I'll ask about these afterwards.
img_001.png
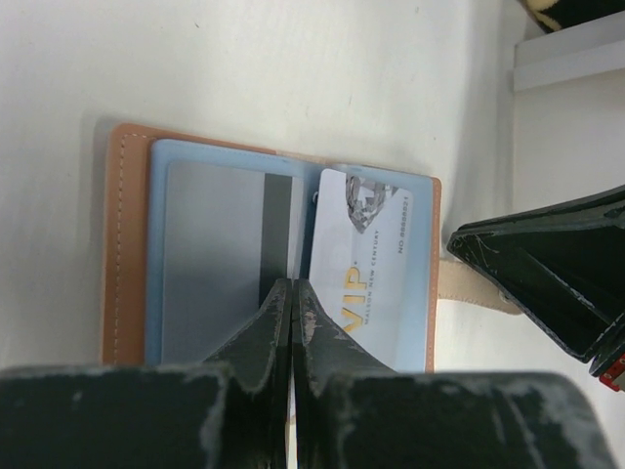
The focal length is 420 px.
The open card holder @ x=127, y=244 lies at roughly 4.6 inches from the camera.
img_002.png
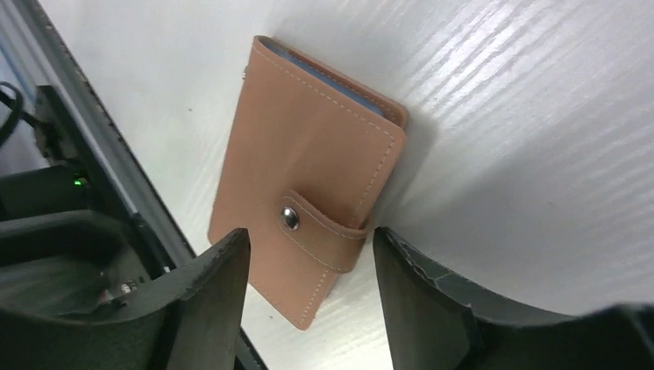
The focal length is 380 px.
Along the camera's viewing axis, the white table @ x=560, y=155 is 4.3 inches out.
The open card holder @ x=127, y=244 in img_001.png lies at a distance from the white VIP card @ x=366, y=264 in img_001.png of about 3.6 inches.
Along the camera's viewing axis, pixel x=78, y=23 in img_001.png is 4.4 inches out.
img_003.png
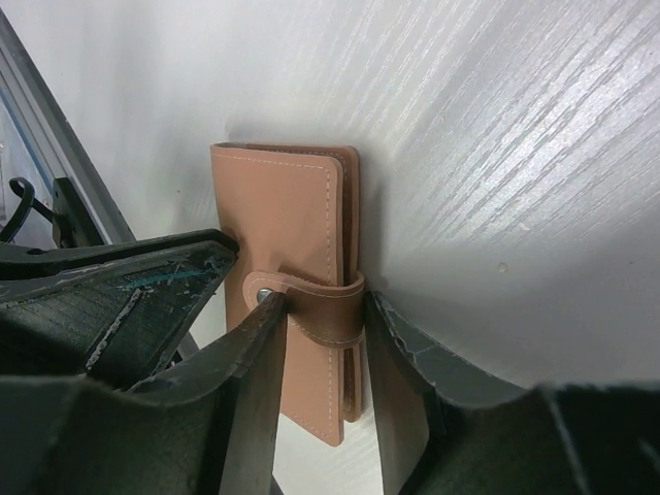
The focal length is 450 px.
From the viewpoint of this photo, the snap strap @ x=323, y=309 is 5.5 inches away.
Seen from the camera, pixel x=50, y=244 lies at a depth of 17.6 inches.
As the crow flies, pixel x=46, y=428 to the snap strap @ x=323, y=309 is 4.4 inches.
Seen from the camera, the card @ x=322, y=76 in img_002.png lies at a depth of 5.5 inches.
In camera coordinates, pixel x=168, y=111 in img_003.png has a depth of 8.7 inches.
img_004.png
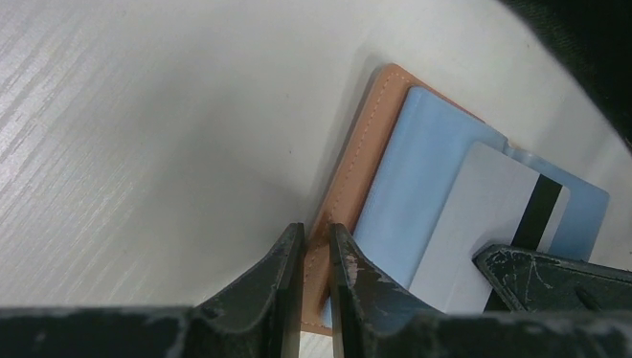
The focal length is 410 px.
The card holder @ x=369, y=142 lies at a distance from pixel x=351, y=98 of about 0.7 inches.
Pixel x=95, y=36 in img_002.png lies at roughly 9.8 inches from the camera.
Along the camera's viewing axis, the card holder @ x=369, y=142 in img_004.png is 6.1 inches out.
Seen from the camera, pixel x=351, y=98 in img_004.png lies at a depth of 6.1 inches.
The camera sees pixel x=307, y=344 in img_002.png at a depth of 7.8 inches.
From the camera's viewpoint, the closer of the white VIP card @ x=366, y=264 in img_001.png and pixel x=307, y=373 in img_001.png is pixel x=307, y=373 in img_001.png.
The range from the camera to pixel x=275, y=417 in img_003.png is 4.7 inches.
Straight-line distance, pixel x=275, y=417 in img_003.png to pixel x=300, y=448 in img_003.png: 4.1 inches.
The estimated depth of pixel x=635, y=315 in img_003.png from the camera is 3.8 inches.
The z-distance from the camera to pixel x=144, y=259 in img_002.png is 10.3 inches.
